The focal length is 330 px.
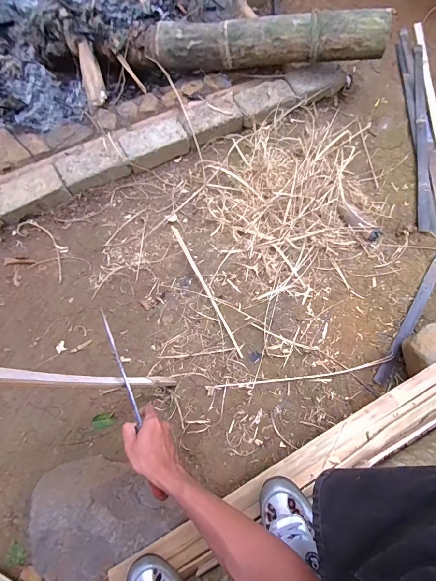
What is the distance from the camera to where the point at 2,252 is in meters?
1.08

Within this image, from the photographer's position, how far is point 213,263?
3.415 feet

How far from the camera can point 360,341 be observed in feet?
3.00

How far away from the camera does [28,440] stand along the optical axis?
2.827 ft

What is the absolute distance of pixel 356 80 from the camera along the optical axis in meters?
1.29

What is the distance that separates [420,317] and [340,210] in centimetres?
41.7

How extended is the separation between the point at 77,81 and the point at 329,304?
1.23m

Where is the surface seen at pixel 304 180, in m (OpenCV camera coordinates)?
(0.282, -0.345, 1.064)

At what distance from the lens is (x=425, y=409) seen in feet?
2.17

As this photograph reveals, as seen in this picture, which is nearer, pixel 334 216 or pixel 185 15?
pixel 334 216

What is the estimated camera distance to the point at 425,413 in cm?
66.1

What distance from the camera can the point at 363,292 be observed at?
3.191ft

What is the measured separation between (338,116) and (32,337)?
4.163ft

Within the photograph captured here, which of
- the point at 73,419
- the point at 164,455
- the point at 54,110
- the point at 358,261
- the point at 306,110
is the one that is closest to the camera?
the point at 164,455

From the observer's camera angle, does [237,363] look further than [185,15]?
No

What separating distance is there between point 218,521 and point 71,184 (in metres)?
1.04

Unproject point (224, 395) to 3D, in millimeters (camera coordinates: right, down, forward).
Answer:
(20, 294, 877)

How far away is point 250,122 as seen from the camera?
119.4 cm

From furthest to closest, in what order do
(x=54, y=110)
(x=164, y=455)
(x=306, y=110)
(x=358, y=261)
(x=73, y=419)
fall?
1. (x=54, y=110)
2. (x=306, y=110)
3. (x=358, y=261)
4. (x=73, y=419)
5. (x=164, y=455)

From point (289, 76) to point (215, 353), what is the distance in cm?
101.4

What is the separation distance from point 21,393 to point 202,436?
0.51m

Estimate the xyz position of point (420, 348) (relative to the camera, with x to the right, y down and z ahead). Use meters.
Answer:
(0.507, 0.146, 0.760)

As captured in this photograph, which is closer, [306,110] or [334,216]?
[334,216]
